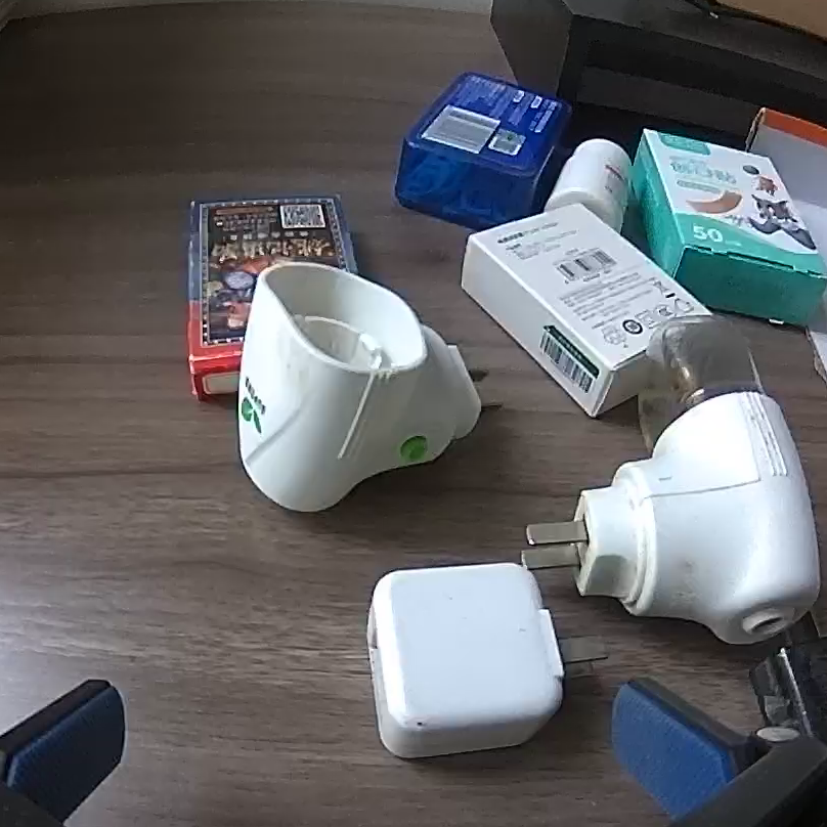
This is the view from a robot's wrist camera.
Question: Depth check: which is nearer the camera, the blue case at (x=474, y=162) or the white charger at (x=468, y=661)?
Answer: The white charger.

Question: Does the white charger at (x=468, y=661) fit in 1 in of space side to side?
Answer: Nope.

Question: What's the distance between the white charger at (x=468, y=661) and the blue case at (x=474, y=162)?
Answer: ~8.1 in.

